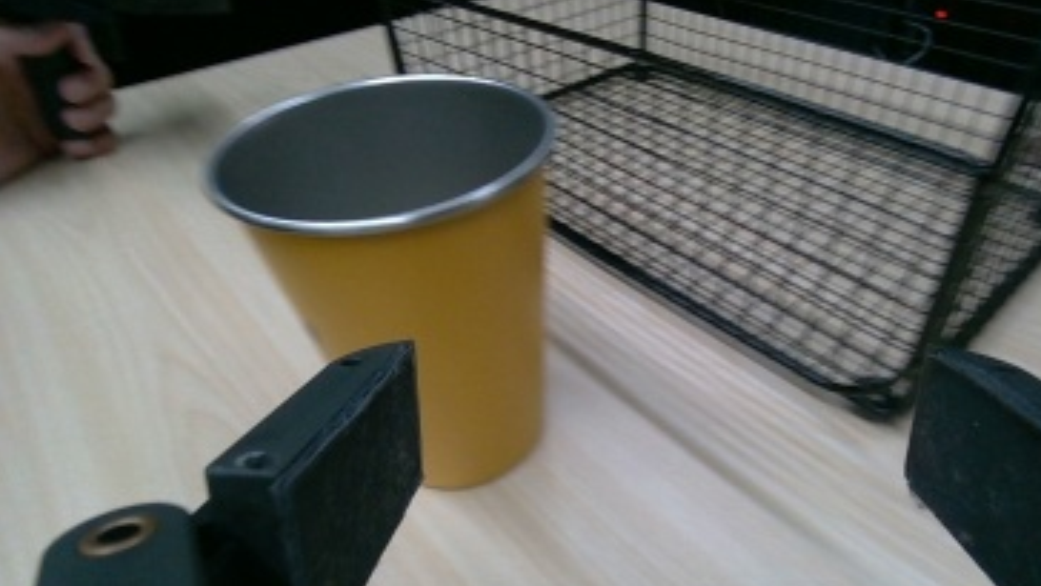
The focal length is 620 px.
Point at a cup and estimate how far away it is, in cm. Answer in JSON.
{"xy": [404, 252], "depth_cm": 13.4}
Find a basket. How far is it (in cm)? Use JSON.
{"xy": [856, 167], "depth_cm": 36.1}
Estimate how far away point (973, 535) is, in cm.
8.1
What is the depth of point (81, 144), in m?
0.394
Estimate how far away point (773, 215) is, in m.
0.322
